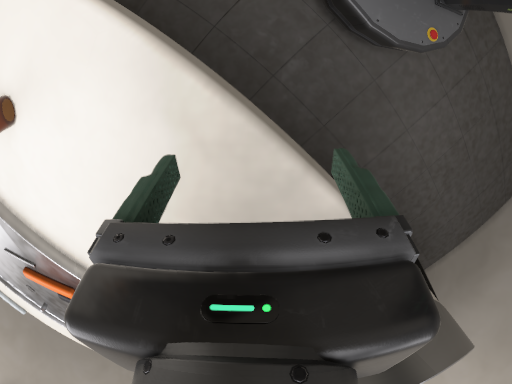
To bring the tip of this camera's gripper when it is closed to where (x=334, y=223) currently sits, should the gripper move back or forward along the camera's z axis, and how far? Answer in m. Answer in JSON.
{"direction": "back", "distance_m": 0.087}

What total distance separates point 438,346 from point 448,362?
2.0 centimetres

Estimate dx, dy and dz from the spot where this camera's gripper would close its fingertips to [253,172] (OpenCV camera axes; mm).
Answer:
(-1, 2, 64)

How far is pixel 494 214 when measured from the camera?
4.104 ft

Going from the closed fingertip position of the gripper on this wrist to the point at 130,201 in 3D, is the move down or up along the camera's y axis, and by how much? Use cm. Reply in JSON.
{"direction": "down", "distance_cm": 2.6}

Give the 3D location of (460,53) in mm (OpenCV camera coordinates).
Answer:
(965, -653, 672)

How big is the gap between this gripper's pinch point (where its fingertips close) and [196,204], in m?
0.113

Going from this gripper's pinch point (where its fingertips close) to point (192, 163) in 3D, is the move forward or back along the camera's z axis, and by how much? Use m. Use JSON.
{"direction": "forward", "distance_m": 0.058}

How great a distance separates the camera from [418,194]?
114.4 cm

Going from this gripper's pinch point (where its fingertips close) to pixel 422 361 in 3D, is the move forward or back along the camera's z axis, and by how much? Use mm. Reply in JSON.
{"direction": "back", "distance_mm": 44}

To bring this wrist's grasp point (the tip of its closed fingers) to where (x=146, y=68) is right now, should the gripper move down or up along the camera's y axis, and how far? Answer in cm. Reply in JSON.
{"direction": "up", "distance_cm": 8.4}

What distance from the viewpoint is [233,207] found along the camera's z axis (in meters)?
0.251

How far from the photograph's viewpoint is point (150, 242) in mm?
72

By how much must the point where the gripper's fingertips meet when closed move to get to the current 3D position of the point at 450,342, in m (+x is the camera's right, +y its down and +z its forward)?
(0.185, 0.163, -0.027)

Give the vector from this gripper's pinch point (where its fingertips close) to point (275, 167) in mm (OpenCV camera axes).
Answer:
(20, -3, 60)

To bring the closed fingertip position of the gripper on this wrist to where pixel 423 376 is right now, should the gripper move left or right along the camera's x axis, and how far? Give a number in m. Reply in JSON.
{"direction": "right", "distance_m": 0.128}

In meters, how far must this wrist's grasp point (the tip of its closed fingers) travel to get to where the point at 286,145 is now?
0.065

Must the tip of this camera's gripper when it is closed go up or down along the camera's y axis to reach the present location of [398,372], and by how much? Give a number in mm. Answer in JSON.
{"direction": "down", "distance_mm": 154}

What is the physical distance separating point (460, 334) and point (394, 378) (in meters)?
0.131
